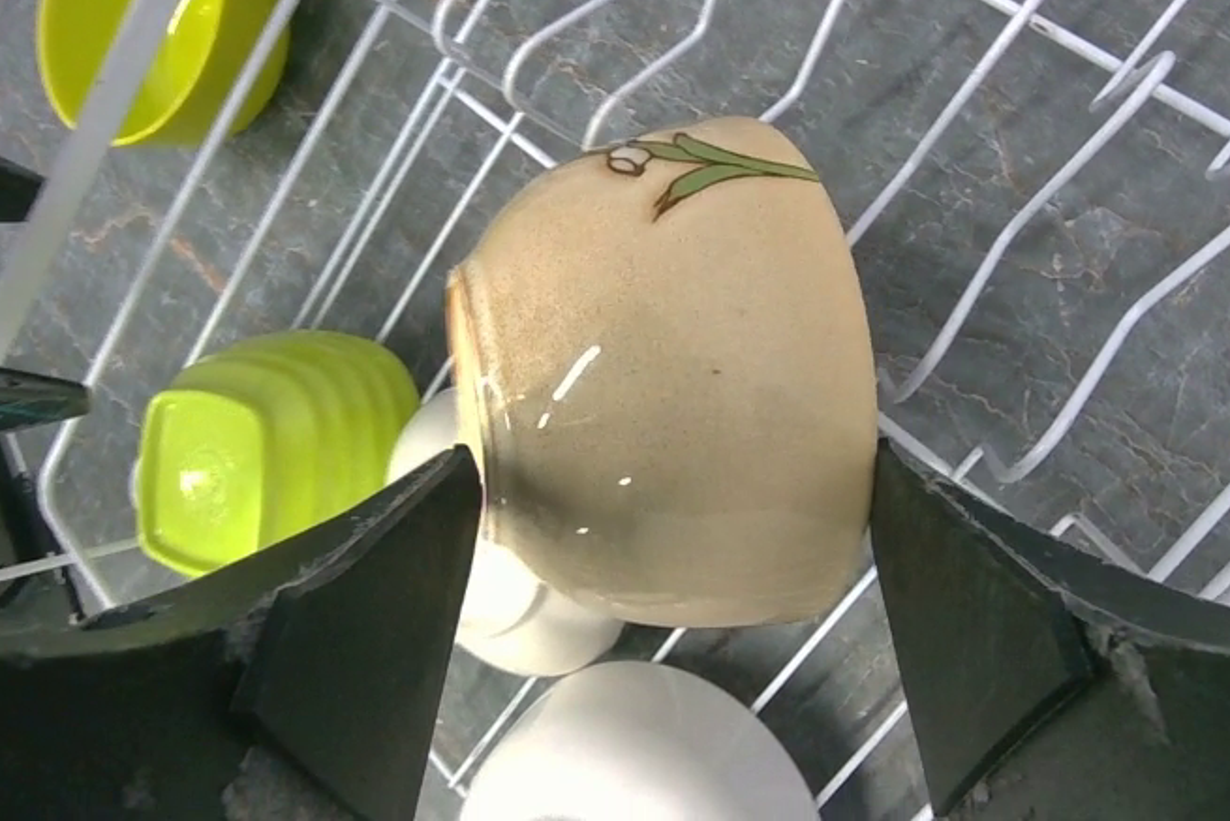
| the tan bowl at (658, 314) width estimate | 0.07 m |
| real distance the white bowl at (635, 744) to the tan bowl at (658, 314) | 0.14 m |
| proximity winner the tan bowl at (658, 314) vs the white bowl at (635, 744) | the tan bowl |
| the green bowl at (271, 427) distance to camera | 0.25 m |
